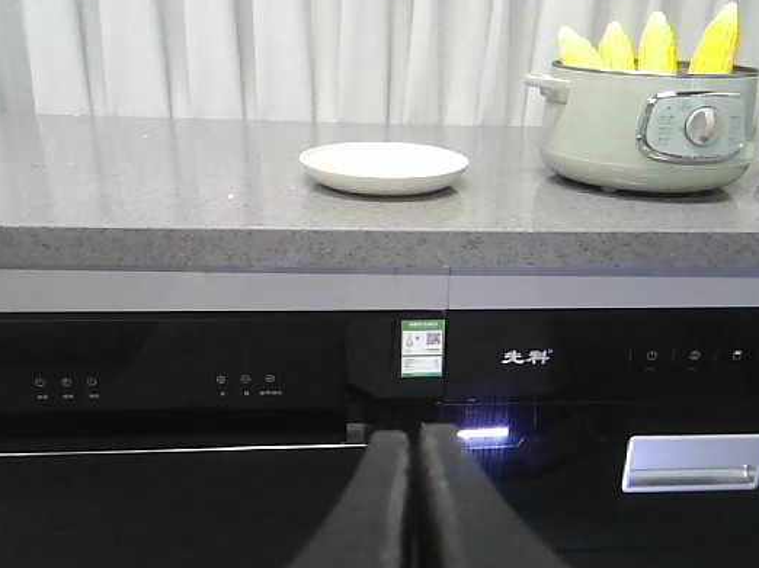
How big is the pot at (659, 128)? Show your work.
Physical size: about 23.3 cm
Opposite edges: (543, 125), (756, 131)
Size in the image = sqrt((756 - 543)^2 + (131 - 125)^2) = 213 px
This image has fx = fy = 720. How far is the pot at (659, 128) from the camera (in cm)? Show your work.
Depth = focal length * physical size / size in the image = 720 * 23.3 / 213 = 78.8 cm
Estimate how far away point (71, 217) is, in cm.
69.3
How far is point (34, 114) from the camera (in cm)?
123.1
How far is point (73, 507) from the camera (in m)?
0.770
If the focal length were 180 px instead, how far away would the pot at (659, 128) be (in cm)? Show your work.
Depth = focal length * physical size / size in the image = 180 * 23.3 / 213 = 19.7 cm
